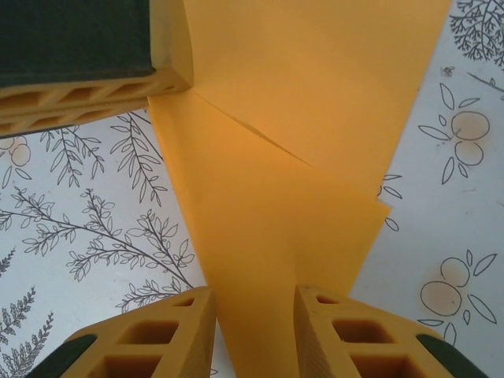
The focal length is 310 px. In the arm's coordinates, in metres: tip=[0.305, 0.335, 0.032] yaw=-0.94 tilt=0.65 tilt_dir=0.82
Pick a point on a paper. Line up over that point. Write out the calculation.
Paper: pixel (320, 74)
Going straight down, the gripper lands at: (261, 293)
Error right in the image: about 0.023 m
Error up in the image: about 0.080 m
Image right, in the arm's axes = (cos(yaw), sin(yaw)) = (cos(-0.94), sin(-0.94)) = (0.590, -0.808)
Image up, in the arm's axes = (-sin(yaw), cos(yaw)) = (0.808, 0.590)
Move = error right * image right + error up * image up = 0.023 * (0.590, -0.808) + 0.080 * (0.808, 0.590) = (0.078, 0.029) m
New position = tip + move = (0.305, 0.335) + (0.078, 0.029) = (0.383, 0.364) m
Distance to move = sqrt(0.078^2 + 0.029^2) = 0.083 m
Lined up before moving (within 0.02 m)? 0.083 >= 0.02, so no
